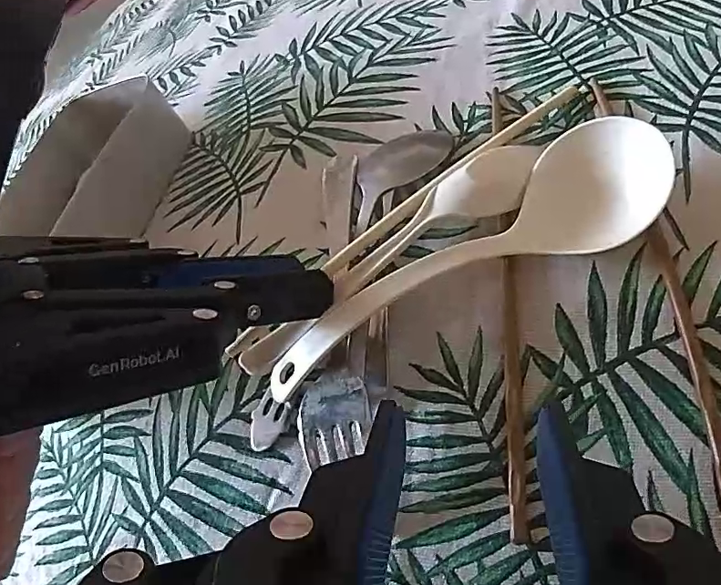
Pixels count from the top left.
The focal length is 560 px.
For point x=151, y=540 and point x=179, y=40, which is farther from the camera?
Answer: Point x=179, y=40
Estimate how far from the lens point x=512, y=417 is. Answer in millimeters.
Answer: 174 millimetres
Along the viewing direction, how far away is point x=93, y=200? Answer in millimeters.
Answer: 287 millimetres
